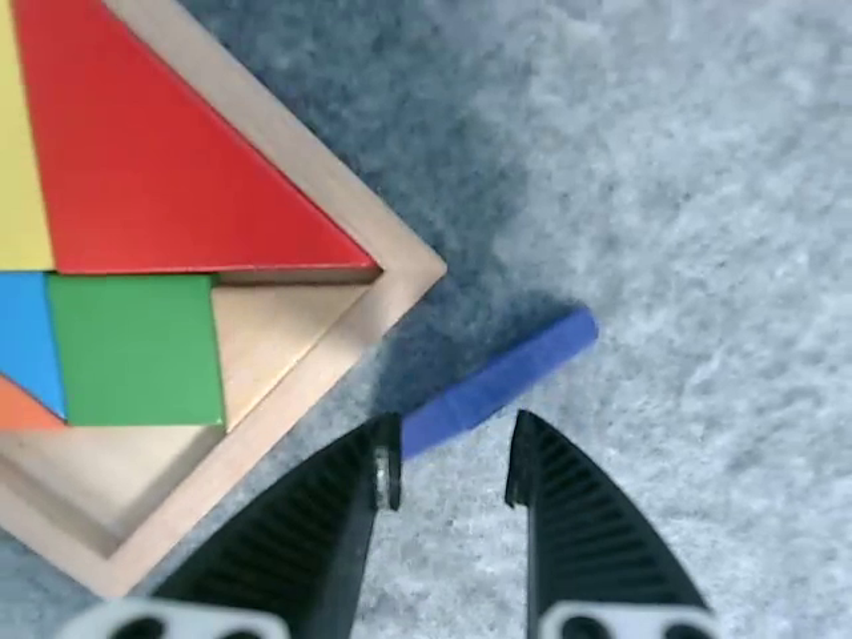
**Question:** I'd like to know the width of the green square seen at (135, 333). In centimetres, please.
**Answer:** The real-world width of the green square seen at (135, 333) is close to 3.4 centimetres.

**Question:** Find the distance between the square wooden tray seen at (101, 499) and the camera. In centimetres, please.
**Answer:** The square wooden tray seen at (101, 499) is at a depth of 15.1 centimetres.

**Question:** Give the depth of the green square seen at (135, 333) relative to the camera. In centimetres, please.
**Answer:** Measured from the camera, the green square seen at (135, 333) is 13.2 centimetres away.

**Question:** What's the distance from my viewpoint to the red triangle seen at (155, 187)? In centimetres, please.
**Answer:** The red triangle seen at (155, 187) has a depth from the camera of 12.4 centimetres.

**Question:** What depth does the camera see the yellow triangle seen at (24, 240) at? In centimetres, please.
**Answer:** The distance between the lens and the yellow triangle seen at (24, 240) is 12.6 centimetres.

